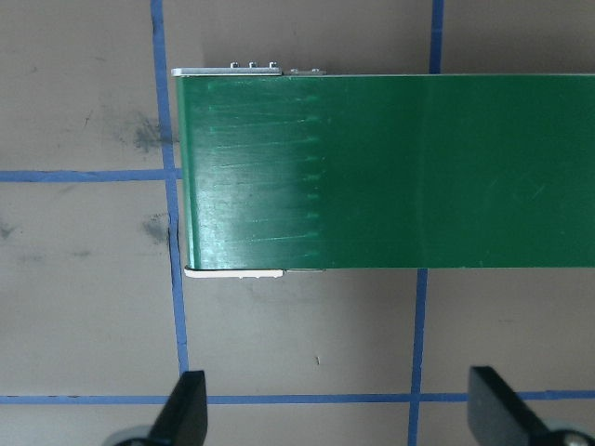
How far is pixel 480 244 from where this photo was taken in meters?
0.35

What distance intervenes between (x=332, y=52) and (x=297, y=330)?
0.878 feet

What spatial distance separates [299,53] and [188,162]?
141 mm

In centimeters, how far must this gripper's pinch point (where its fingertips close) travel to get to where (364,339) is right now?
29.0

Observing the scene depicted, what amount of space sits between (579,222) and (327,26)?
26.7 centimetres

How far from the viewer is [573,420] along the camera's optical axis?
46.1 centimetres

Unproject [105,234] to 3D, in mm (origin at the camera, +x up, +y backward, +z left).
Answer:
(-12, -414, 189)

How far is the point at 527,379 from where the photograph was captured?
45.0cm

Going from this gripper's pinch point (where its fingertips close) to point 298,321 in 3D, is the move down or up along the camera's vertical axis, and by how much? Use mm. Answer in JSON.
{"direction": "down", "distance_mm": 42}

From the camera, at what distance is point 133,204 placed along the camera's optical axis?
0.41 m

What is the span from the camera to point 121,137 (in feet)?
1.29

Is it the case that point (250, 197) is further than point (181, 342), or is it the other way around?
point (181, 342)

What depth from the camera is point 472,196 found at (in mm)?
343

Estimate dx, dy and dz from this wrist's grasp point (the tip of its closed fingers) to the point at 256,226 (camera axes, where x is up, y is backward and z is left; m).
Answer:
(0.055, -0.183, 0.048)

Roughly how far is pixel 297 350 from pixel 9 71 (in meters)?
0.38

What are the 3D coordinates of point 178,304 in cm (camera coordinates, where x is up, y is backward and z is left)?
(-8.2, -43.0, 12.4)

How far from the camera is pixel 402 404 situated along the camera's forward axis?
17.95 inches

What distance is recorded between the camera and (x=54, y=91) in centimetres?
38.5

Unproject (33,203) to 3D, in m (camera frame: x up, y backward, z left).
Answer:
(0.017, -0.408, 0.255)

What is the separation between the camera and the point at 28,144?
15.56 inches

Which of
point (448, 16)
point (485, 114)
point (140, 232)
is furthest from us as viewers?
point (140, 232)

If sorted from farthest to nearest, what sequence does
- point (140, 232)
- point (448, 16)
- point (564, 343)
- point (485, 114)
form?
point (564, 343)
point (140, 232)
point (448, 16)
point (485, 114)

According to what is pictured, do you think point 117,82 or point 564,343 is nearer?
point 117,82

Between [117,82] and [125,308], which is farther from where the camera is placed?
[125,308]

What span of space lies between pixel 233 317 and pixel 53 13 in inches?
12.60

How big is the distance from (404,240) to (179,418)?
0.26 metres

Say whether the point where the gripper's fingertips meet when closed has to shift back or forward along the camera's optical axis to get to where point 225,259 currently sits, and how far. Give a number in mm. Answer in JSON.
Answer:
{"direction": "forward", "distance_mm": 187}
